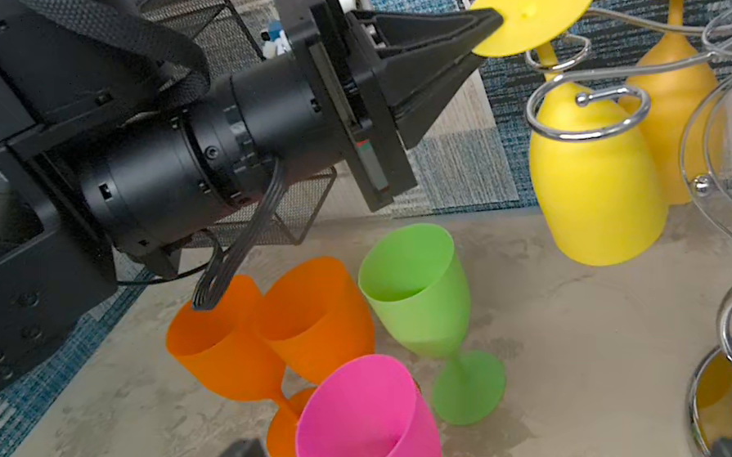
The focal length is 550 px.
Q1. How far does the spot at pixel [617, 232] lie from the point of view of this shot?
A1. It's about 12.6 inches away.

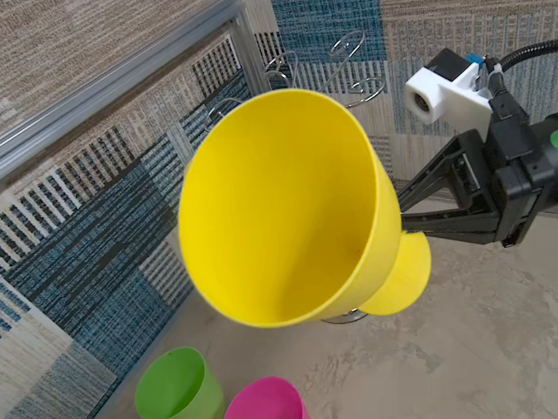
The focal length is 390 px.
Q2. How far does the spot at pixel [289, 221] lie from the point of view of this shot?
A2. It's about 7.8 inches away.

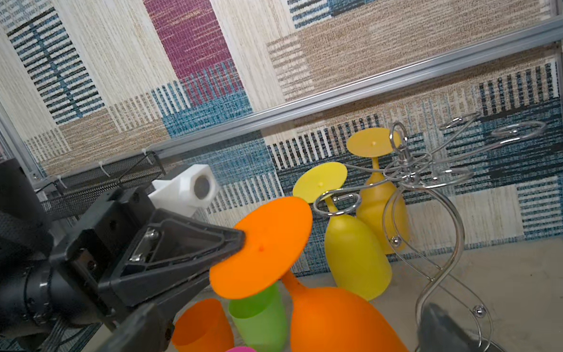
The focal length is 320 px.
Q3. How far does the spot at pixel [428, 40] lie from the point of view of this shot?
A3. It's about 21.7 inches away.

